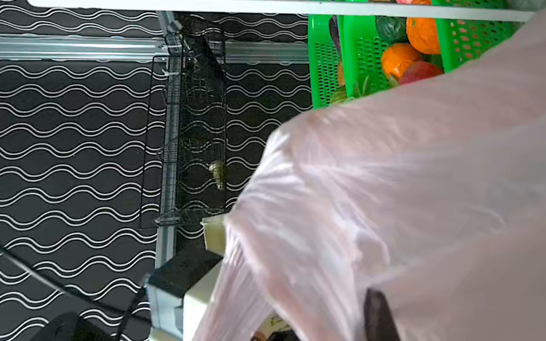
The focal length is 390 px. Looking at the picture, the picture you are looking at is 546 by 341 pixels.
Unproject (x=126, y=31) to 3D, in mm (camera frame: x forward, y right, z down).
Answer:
(889, -305, -287)

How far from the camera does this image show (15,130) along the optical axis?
0.878m

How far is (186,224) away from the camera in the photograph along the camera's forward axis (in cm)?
85.1

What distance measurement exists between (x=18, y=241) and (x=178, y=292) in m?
0.734

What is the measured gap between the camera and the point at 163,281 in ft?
0.691

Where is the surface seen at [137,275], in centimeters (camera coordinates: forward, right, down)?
(82.3, -23.0, 16.7)

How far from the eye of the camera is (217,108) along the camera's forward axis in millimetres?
913

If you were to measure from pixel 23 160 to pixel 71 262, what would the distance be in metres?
0.208

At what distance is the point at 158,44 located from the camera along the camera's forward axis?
0.911 meters

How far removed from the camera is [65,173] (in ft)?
2.828

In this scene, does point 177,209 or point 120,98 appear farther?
point 120,98

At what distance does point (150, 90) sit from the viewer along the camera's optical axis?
915 mm

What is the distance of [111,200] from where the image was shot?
85.5 centimetres

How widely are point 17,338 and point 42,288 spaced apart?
7.1 cm

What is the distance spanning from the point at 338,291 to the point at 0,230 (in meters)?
0.874

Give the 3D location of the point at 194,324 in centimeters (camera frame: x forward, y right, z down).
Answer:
(20.2, -3.2, 6.2)

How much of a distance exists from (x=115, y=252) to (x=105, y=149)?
19.2 centimetres

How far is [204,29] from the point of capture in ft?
2.757

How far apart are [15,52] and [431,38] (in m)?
0.880
